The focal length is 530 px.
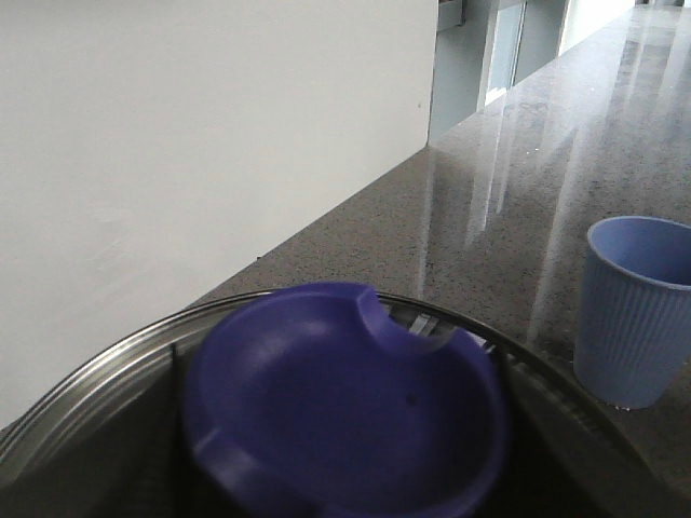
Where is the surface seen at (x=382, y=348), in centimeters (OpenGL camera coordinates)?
(0.7, -2.1, -10.2)

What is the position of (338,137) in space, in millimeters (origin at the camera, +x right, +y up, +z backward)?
(-8, 105, -560)

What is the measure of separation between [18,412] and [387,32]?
47.9 centimetres

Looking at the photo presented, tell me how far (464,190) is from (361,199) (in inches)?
5.04

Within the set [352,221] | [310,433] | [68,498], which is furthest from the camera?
[352,221]

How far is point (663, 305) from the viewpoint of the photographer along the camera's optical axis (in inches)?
11.93

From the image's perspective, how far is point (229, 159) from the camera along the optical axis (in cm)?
43.2

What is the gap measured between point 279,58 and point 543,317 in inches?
12.05

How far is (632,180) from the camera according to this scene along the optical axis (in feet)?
2.184

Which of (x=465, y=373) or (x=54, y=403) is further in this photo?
(x=54, y=403)

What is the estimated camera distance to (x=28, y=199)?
0.306 m

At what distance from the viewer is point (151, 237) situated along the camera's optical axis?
1.276ft

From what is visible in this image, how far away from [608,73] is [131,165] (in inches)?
42.12

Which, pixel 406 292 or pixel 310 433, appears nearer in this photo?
pixel 310 433

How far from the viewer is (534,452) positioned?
78 millimetres

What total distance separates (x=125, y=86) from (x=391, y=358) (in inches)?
11.86

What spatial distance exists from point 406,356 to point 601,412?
8.9cm

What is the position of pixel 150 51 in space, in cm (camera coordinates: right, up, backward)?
(-12.5, 12.0, -34.4)

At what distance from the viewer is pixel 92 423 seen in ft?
0.534

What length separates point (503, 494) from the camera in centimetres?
8.7

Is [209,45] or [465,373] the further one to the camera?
[209,45]

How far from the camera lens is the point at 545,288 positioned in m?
0.471

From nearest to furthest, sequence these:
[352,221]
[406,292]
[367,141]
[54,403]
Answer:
[54,403] → [406,292] → [352,221] → [367,141]
